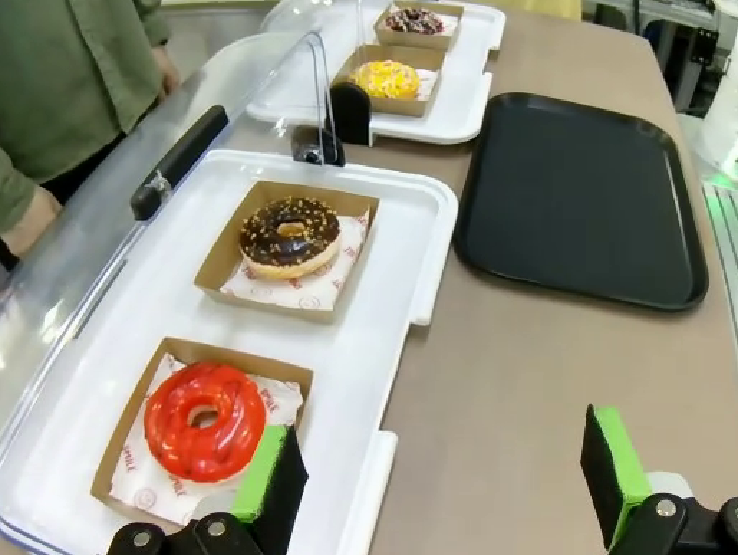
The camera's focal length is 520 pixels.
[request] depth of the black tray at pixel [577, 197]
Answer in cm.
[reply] The black tray at pixel [577, 197] sits about 54.0 centimetres away.
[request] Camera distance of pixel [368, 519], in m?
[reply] The camera is 0.312 metres from pixel [368, 519].
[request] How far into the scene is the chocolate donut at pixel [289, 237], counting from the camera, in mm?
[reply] That's 453 millimetres.
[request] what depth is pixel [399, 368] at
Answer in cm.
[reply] 41.0 centimetres.
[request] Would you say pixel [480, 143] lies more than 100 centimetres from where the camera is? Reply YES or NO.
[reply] NO.
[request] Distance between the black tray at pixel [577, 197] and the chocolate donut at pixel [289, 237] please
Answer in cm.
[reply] Around 31.8 centimetres.
